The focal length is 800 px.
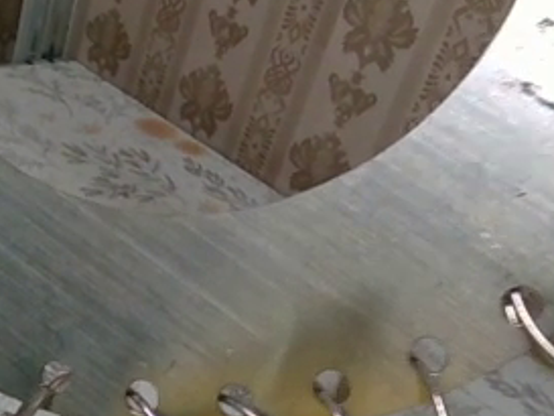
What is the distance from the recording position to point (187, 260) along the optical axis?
0.095m

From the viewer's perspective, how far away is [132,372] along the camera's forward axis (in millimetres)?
96

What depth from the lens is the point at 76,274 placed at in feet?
0.316

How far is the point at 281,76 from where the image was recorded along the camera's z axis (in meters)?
0.715

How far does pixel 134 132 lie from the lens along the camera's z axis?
2.312 ft

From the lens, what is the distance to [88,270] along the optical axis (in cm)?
9.6

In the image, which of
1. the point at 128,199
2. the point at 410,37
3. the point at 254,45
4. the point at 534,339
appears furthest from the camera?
the point at 254,45

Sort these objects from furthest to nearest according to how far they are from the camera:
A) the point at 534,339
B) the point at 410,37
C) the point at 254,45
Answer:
1. the point at 254,45
2. the point at 410,37
3. the point at 534,339

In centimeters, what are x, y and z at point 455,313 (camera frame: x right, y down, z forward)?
(2.0, 1.2, 9.2)

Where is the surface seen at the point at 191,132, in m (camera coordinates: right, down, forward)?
(-0.086, -0.075, 0.789)

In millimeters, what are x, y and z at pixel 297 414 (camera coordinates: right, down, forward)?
(2, 24, 95)

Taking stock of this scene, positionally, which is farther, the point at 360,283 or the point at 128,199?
the point at 128,199

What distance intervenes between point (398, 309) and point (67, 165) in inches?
21.87

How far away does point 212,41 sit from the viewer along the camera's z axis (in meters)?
0.751

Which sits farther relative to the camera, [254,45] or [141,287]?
[254,45]

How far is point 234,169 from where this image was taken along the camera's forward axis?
0.706 metres

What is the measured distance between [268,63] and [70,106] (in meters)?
0.186

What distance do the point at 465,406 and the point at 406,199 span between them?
17.99 inches

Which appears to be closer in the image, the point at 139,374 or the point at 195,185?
the point at 139,374

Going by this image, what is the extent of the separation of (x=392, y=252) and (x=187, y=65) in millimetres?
703

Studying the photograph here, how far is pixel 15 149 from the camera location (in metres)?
0.611

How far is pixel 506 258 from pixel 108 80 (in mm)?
791
